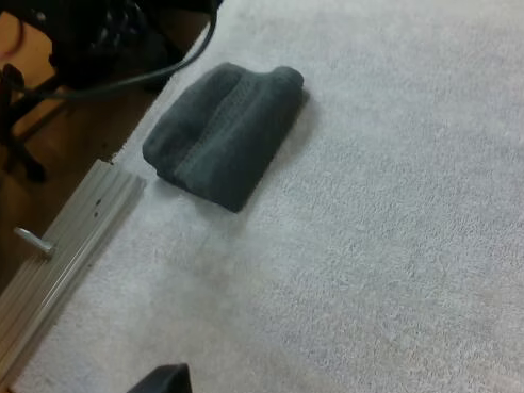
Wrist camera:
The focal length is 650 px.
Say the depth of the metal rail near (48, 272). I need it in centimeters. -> about 68.8 centimeters
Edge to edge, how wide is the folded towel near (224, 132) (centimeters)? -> about 11.4 centimeters
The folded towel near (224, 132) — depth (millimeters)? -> about 625 millimeters
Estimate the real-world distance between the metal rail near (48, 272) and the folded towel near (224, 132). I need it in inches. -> about 9.6 inches
